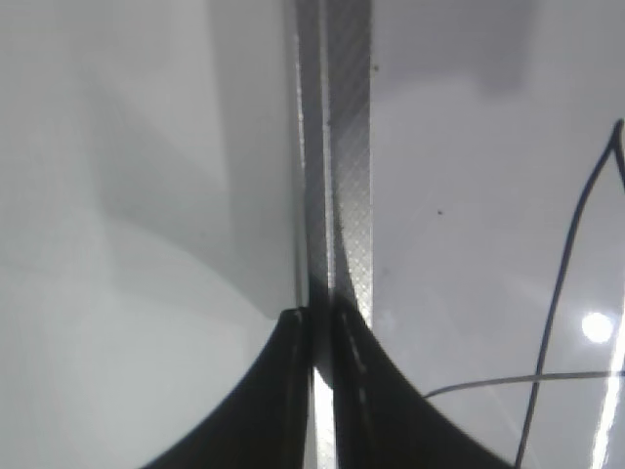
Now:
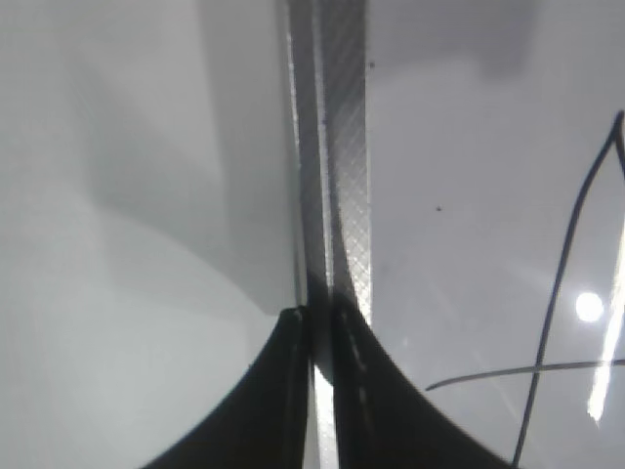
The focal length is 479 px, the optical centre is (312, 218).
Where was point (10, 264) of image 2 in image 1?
[19, 274]
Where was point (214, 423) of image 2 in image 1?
on the gripper
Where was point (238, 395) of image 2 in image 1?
on the gripper
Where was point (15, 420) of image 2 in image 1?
[18, 431]
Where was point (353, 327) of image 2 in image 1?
on the gripper
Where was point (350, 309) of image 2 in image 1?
on the gripper
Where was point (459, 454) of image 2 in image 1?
on the gripper
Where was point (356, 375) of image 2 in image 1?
on the gripper
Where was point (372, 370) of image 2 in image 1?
on the gripper
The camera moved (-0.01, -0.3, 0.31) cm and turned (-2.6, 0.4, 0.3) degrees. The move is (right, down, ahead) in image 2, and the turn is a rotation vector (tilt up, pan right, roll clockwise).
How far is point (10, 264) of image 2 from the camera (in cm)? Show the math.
In image 1: (19, 274)
Lens distortion: small
Without the rotation = (19, 274) rotated by (2.6, -0.4, -0.3) degrees = (16, 254)
Shift in y = 254 - 264 = -10 px
Pixels from centre = 254 - 218 = 36 px
Depth = (focal length × move down - pixels from centre × move ahead) / shift = (479 × (-0.3) - 36 × 0.31) / (-10) = (-143.7 - 11.16) / (-10) = -154.86 / (-10) = 15.5 cm
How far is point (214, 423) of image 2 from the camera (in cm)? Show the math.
In image 1: it moves with the camera, so can't triangulate
Depth ≈ 7.2 cm
